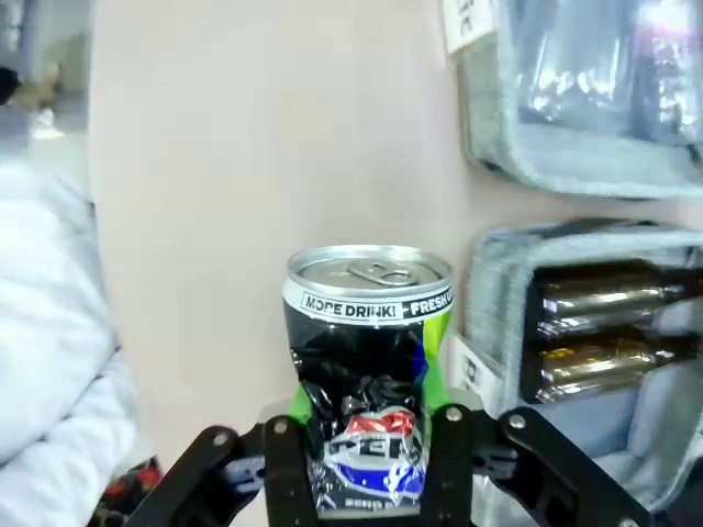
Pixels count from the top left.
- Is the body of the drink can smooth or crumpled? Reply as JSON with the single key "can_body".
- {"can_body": "crumpled"}
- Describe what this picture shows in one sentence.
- A black gripper holds a crumpled, mostly black drink can above a pale beige surface, with brown bottles and clear plastic items in grey bins on the right and a puffy white fabric item on the left.
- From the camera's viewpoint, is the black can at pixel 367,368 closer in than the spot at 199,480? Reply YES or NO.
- NO
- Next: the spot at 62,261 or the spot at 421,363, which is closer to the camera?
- The spot at 421,363
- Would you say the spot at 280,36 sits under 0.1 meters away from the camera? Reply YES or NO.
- NO
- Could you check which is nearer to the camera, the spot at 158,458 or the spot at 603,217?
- The spot at 603,217
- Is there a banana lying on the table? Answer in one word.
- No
